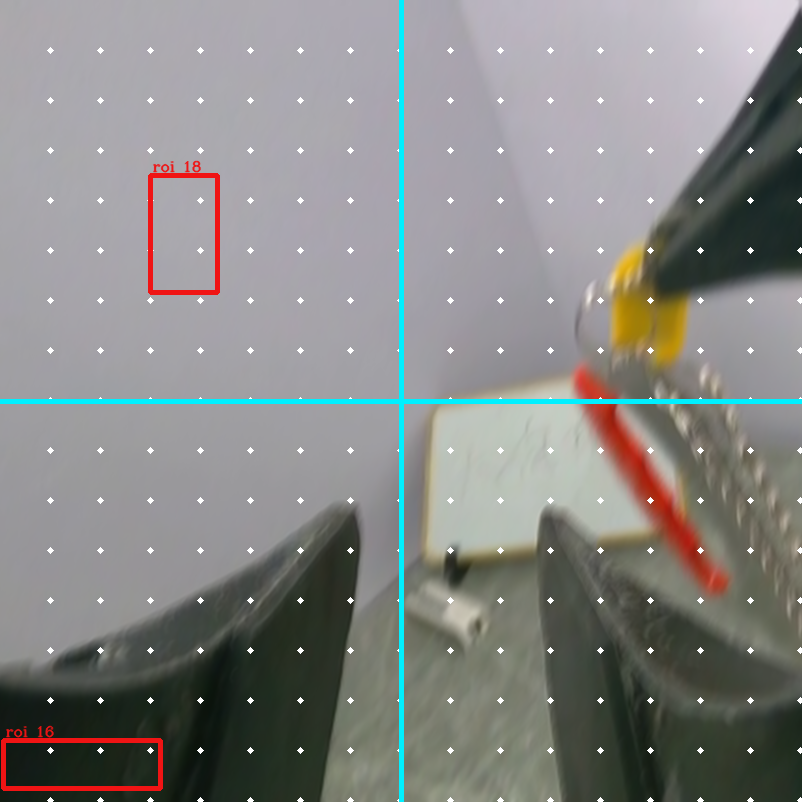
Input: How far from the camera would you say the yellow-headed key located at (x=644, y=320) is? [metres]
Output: approximately 0.20m
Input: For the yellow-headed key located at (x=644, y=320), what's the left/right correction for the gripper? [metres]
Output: right: 0.04m
